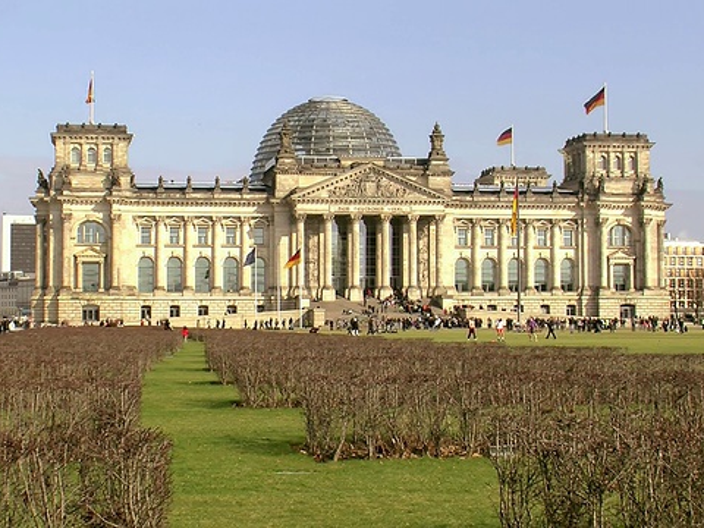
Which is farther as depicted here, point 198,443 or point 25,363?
point 25,363

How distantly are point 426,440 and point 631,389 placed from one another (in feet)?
21.0

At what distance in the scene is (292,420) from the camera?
2909 cm

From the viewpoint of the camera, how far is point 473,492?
18808mm

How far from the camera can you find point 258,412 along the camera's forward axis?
3108cm

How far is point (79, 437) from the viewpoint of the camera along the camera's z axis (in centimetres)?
1610

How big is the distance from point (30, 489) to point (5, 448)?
172 cm

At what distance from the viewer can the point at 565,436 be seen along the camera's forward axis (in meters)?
15.1

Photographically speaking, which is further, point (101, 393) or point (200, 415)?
point (200, 415)

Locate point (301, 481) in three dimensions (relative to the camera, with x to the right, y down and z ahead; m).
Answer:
(-0.87, 3.75, 19.68)

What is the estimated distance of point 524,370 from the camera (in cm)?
3145

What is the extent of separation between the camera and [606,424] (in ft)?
61.6

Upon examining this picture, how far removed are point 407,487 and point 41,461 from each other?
7.64m

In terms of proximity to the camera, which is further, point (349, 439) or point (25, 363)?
point (25, 363)

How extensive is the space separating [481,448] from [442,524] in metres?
6.35

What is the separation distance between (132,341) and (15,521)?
43.4 m

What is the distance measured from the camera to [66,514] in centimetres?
1322

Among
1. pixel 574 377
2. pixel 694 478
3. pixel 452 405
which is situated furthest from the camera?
pixel 574 377

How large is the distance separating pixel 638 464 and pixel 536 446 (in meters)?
1.41

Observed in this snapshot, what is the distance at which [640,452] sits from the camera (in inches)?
537

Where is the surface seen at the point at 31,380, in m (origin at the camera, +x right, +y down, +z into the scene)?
(-7.37, 2.68, 26.10)

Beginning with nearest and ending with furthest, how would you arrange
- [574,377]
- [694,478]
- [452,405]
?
[694,478] → [452,405] → [574,377]

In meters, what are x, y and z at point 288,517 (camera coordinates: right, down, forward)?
(-0.94, 3.71, 16.77)
